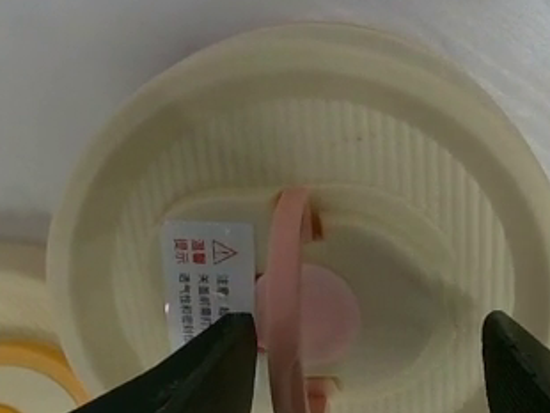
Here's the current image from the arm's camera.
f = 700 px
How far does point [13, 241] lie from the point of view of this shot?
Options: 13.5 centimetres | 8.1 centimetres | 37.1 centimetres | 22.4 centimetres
22.4 centimetres
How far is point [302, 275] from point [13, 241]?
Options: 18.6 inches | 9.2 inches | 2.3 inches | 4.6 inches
4.6 inches
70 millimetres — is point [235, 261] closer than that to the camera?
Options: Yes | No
No
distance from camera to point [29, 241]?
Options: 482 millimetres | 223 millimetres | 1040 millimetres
223 millimetres
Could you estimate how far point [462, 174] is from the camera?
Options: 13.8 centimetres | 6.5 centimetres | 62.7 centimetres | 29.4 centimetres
13.8 centimetres
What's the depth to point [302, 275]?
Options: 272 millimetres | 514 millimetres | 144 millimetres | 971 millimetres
144 millimetres
